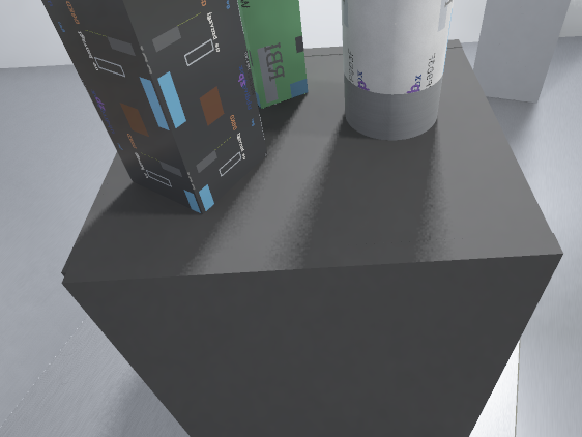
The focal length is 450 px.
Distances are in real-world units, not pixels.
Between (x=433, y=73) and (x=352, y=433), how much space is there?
0.372 meters

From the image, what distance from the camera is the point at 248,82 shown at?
11.80 inches

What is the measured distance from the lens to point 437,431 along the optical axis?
18.69 inches

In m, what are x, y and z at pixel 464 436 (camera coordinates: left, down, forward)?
(-0.194, 0.243, 0.488)

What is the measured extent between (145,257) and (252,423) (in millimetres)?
247

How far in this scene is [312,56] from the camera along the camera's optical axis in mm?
448

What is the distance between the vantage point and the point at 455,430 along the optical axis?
0.473m

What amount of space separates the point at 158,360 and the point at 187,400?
7.7cm

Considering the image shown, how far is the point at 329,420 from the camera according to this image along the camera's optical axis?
0.451m

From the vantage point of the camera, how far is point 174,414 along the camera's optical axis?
0.437 m

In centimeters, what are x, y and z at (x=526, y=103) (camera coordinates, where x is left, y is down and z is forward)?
(-127.9, -62.9, 234.7)

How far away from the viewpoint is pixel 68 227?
2.075m

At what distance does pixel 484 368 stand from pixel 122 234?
298mm

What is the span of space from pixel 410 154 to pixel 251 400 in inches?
10.15

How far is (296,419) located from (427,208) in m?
0.271

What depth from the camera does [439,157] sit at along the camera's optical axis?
0.325m

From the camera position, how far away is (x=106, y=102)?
0.934ft

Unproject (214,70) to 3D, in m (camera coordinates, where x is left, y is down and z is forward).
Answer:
(0.044, -0.086, 0.272)
